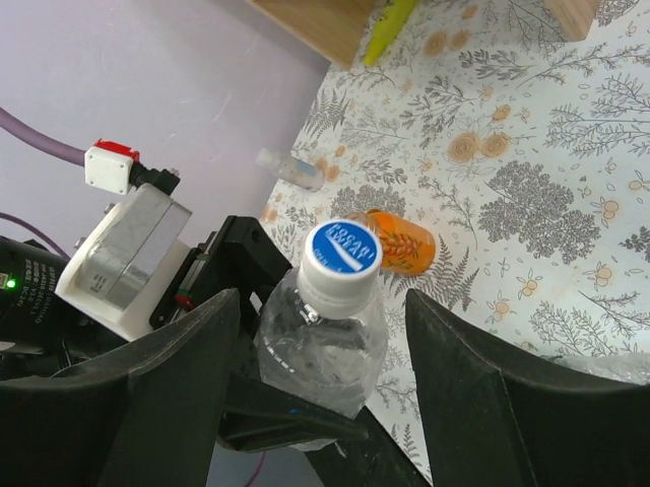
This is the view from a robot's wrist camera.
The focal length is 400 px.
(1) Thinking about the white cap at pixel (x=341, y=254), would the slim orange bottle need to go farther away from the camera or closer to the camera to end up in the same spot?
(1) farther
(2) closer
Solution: (2)
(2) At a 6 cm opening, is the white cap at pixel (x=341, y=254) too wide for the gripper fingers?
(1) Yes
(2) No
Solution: (2)
